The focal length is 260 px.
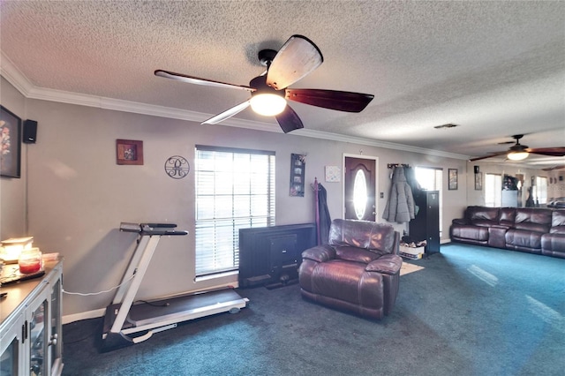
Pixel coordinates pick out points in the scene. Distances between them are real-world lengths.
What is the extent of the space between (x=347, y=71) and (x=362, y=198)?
3.50 m

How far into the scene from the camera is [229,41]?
169 centimetres

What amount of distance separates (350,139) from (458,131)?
5.66ft

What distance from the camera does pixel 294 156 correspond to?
4176 millimetres

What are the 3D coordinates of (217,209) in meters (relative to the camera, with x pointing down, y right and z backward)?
(0.30, -0.89, -3.56)

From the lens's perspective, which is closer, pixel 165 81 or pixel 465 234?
pixel 165 81

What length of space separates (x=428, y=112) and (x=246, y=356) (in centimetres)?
335

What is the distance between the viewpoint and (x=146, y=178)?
302 centimetres

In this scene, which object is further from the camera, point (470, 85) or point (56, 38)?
point (470, 85)

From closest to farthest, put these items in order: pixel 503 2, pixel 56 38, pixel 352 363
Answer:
pixel 503 2 < pixel 56 38 < pixel 352 363

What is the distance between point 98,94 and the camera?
8.59ft

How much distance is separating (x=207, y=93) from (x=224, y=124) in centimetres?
93

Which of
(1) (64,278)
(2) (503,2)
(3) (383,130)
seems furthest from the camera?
(3) (383,130)

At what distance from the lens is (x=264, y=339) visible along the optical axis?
2.38 m

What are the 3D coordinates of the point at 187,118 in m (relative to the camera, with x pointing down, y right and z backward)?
(-0.87, -1.19, -3.25)

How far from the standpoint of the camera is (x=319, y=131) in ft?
14.4

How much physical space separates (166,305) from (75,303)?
2.97ft

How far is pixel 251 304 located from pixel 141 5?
116 inches

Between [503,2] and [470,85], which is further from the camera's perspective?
[470,85]

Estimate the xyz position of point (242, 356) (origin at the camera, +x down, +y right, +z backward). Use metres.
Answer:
(1.39, -0.33, -2.14)

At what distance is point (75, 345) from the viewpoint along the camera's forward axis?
226 cm

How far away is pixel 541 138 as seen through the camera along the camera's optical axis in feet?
15.7

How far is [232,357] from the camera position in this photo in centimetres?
214
